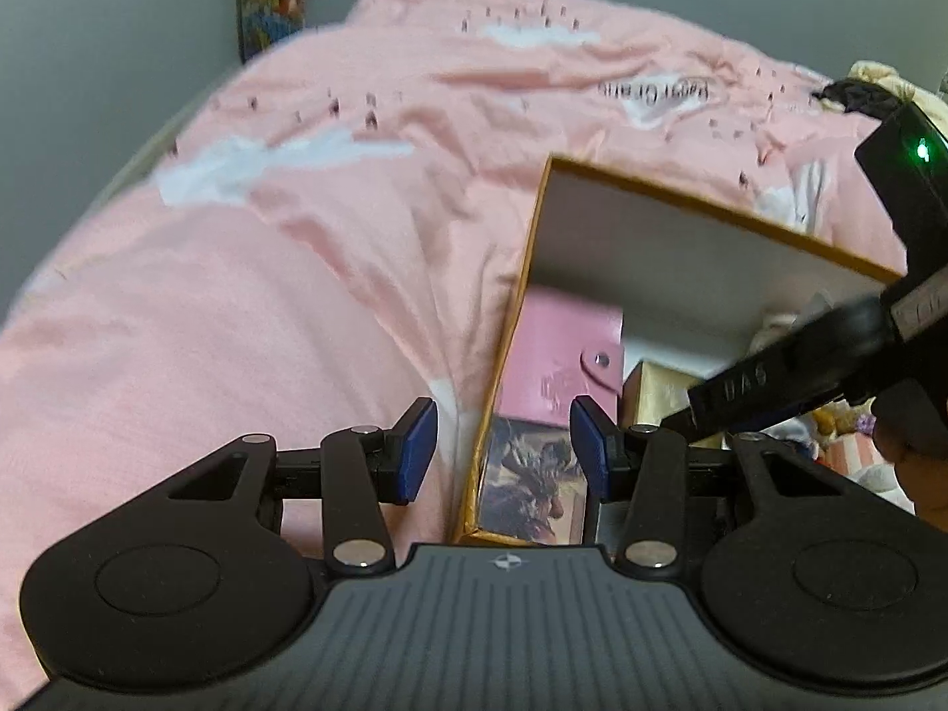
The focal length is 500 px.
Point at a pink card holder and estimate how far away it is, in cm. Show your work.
Position in the image: (565, 352)
Edge pixels: (509, 348), (622, 369)
Size in the image = √((622 - 509)² + (369 - 348)²) = 115 px
True size ≈ 7.4 cm
Distance from the camera = focal length × true size / size in the image = 500 × 7.4 / 115 = 32.2 cm
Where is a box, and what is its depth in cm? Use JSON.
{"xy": [694, 271], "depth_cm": 32.5}
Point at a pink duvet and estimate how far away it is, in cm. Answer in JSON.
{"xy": [313, 271], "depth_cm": 22.6}
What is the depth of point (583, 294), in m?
0.364
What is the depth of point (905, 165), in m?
0.123
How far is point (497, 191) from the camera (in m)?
0.418
